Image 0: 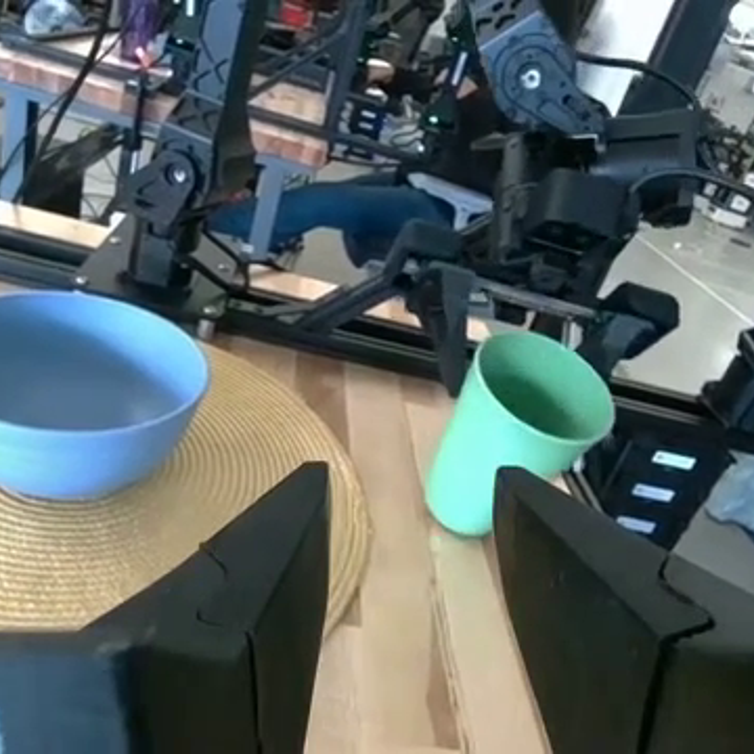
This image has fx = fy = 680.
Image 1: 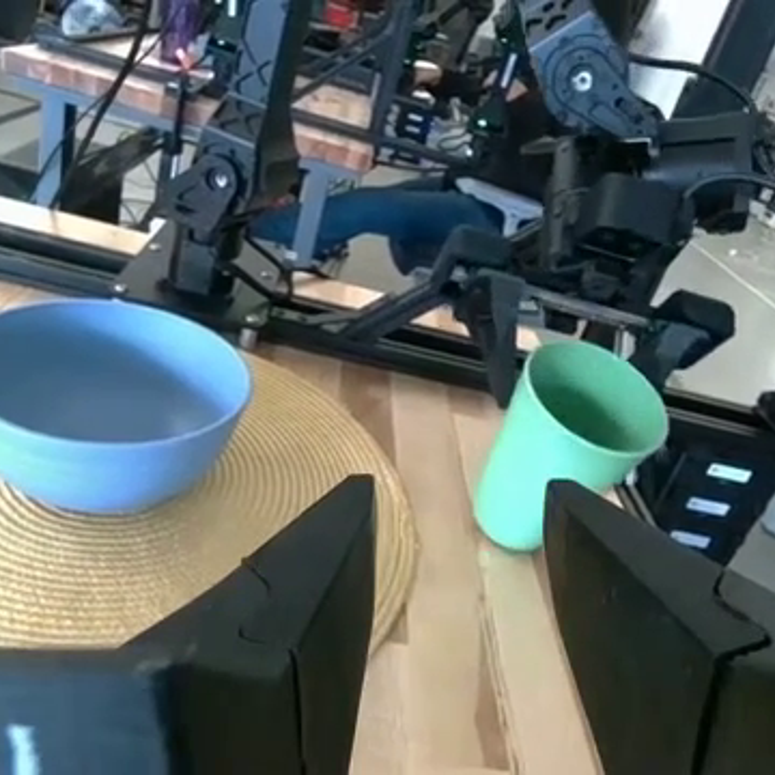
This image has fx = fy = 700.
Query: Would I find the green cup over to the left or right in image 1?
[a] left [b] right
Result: [b]
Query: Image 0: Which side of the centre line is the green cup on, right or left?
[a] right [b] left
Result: [a]
